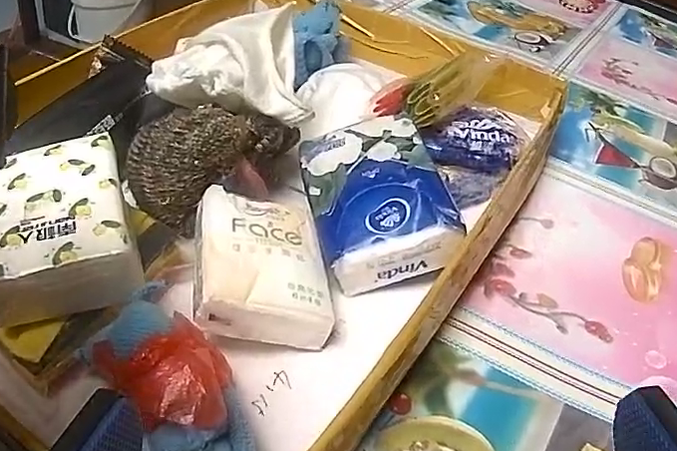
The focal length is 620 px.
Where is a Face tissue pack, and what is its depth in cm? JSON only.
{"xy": [259, 277], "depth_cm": 21.7}
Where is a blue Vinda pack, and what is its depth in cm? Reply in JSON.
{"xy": [379, 218], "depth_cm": 24.8}
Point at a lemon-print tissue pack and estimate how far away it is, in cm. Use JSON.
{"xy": [60, 227], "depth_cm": 19.4}
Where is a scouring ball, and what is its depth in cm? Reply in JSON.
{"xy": [199, 163], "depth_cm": 24.1}
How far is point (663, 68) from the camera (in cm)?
49.4
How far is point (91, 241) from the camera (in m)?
0.19
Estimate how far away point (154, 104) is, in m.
0.27
